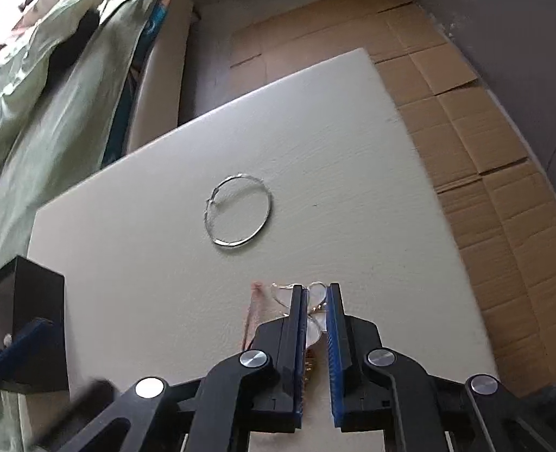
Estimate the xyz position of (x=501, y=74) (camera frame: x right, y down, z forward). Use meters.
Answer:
(0.485, -0.332, 0.558)

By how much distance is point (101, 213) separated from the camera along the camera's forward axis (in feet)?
0.97

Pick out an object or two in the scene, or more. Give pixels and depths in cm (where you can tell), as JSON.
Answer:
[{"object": "red cord bracelet", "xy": [247, 323]}, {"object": "silver hoop", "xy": [207, 215]}, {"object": "green duvet", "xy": [13, 123]}, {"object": "white butterfly brooch", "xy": [315, 328]}, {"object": "white table", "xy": [149, 243], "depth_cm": 25.1}]

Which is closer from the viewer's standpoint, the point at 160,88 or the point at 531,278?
the point at 531,278

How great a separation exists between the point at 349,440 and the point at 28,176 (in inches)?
22.53

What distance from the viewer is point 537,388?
39.6 centimetres

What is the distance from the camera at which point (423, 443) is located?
48 mm

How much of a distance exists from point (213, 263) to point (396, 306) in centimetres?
12.0

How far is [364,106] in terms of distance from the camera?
0.704 ft

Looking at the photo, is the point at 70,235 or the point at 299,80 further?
the point at 70,235

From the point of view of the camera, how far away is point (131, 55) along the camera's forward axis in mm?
716

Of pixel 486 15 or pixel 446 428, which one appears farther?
pixel 486 15

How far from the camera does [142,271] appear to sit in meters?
0.24

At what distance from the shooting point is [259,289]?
19.6cm

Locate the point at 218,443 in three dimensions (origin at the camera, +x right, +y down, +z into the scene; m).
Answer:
(-0.013, 0.043, 0.056)

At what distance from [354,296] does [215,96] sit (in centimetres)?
101.3

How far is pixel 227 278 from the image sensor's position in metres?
0.21

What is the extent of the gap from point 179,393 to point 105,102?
26.40 inches
